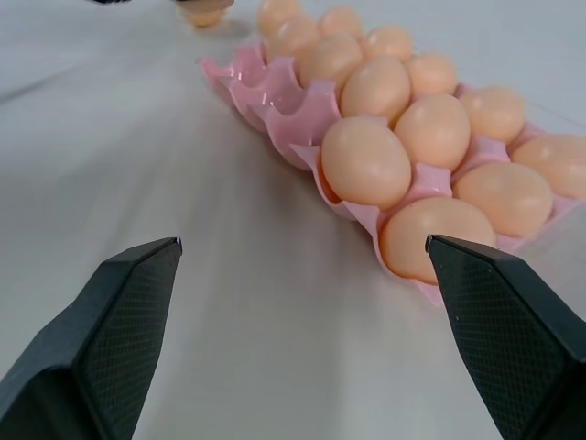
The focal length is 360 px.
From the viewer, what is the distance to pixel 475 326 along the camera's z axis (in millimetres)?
78

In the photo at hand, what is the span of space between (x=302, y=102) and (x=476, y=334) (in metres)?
0.18

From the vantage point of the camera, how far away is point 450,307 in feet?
0.30

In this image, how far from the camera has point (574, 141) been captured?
0.603 ft

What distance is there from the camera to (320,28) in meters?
0.27

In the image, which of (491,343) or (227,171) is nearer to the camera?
(491,343)

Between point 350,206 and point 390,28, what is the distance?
164 millimetres

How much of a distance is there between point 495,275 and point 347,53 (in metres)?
0.20

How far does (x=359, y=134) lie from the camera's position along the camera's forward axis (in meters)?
0.17

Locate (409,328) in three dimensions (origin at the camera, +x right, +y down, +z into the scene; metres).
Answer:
(0.056, 0.051, 0.163)

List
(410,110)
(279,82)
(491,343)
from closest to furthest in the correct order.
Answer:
(491,343) → (410,110) → (279,82)

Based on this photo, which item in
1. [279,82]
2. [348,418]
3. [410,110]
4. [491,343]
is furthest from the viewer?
[279,82]

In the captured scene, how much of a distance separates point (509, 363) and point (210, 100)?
0.876 feet

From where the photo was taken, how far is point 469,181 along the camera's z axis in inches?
6.83

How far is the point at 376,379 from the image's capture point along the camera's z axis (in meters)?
0.15

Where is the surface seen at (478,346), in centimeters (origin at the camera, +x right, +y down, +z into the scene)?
(4.1, 2.8, 7.7)

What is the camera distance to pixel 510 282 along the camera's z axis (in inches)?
2.64

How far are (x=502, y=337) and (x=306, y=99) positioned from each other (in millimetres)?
187

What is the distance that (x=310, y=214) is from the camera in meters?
0.20

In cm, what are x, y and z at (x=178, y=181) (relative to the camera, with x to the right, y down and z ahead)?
(-6.7, -2.2, 22.1)

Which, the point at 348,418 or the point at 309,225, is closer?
the point at 348,418

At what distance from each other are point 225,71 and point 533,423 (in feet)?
0.87

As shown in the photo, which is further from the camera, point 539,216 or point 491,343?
point 539,216
